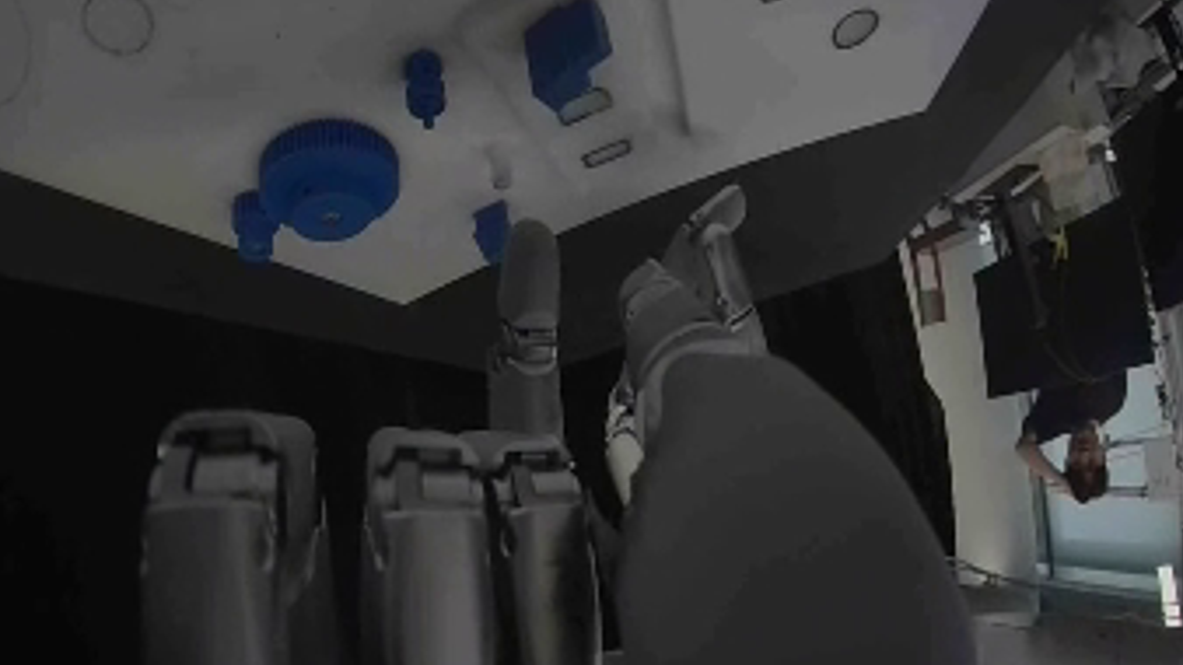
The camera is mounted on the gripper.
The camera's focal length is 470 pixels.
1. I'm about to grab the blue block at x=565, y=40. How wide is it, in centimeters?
approximately 2.9 centimeters
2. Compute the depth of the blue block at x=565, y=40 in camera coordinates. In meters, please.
approximately 0.134 meters
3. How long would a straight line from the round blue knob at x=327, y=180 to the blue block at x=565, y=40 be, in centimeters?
approximately 10.4 centimeters
